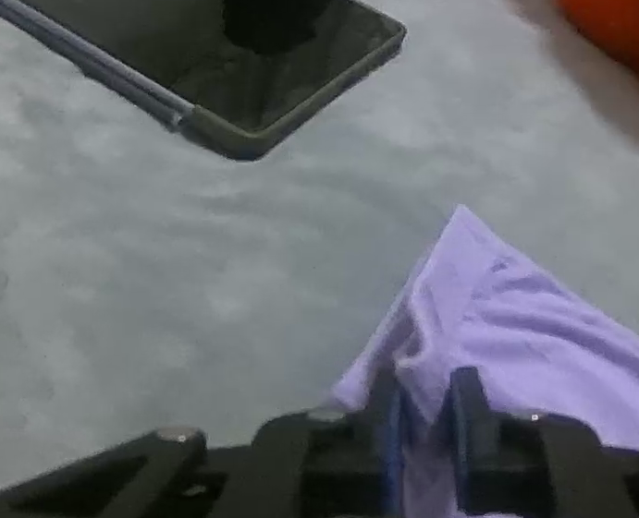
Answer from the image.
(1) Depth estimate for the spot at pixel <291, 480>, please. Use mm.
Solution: about 88 millimeters
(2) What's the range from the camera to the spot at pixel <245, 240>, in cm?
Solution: about 23.8 centimeters
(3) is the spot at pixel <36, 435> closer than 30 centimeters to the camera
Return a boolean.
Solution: true
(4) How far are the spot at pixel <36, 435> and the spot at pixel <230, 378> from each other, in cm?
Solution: about 5.9 centimeters
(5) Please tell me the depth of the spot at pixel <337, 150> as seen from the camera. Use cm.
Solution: about 29.1 centimeters
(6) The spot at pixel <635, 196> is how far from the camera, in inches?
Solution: about 13.8 inches
